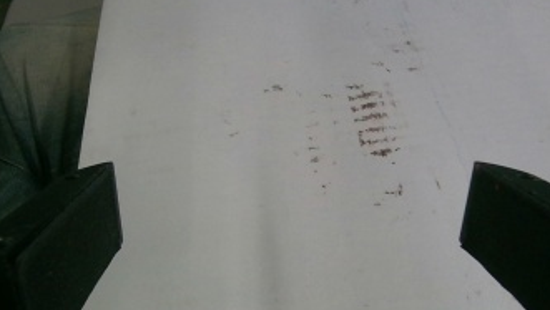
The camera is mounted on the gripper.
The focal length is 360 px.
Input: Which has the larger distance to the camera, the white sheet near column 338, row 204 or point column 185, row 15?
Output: Point column 185, row 15
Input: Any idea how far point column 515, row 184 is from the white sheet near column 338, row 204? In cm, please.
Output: 19.1 cm
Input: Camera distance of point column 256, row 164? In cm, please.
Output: 28.1 cm
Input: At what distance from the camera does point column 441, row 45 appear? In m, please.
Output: 0.347 m
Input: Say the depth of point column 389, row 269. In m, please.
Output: 0.251 m
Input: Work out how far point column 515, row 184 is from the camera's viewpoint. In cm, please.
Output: 8.2 cm
